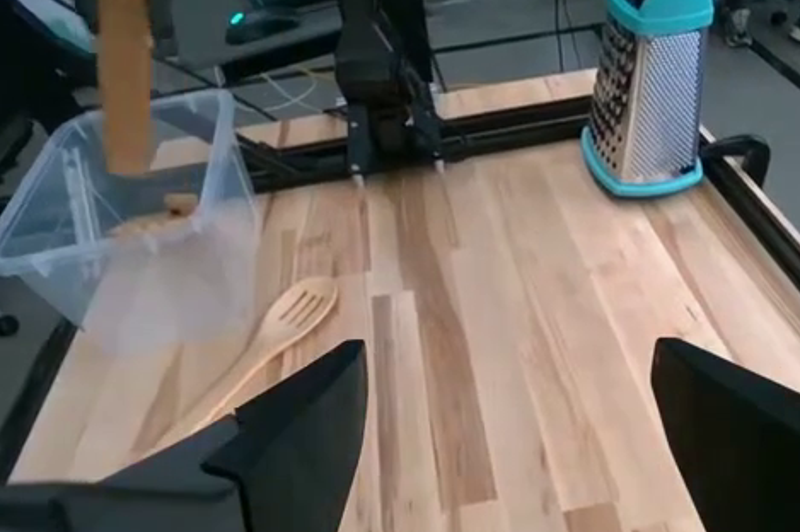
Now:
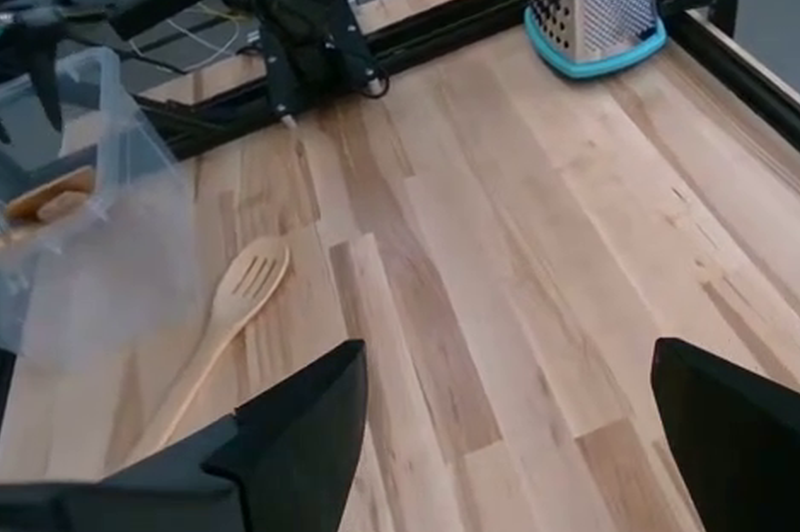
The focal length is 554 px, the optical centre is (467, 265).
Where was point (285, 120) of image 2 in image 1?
[355, 178]
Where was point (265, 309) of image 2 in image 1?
[305, 339]
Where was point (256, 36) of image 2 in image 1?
[343, 102]
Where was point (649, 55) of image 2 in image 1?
[685, 188]
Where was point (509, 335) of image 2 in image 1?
[519, 406]
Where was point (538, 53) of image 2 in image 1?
[588, 167]
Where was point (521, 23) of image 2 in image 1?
[577, 138]
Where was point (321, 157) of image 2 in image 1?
[380, 217]
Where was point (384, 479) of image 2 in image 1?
[383, 514]
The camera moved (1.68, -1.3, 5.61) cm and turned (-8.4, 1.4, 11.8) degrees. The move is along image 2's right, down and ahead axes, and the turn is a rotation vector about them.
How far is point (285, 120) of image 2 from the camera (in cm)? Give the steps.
Match in image 1: (355, 178)
Lens distortion: small
Corrected for the turn = (355, 178) rotated by (8.4, -1.4, -11.8) degrees = (313, 120)
Parallax in x = 313 − 285 = 28 px
Pixels from centre = 313 − 467 = -154 px
Depth = (focal length × move right − pixels from centre × move ahead) / parallax = (554 × 1.68 − (-154) × 5.61) / 28 = (930.72 − (-863.94)) / 28 = 1794.66 / 28 = 64.1 cm
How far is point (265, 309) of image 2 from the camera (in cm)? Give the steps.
Match in image 1: (305, 339)
Lens distortion: small
Corrected for the turn = (305, 339) rotated by (8.4, -1.4, -11.8) degrees = (303, 291)
Parallax in x = 303 − 265 = 38 px
Pixels from centre = 303 − 467 = -164 px
Depth = (focal length × move right − pixels from centre × move ahead) / parallax = (554 × 1.68 − (-164) × 5.61) / 38 = (930.72 − (-920.04)) / 38 = 1850.76 / 38 = 48.7 cm
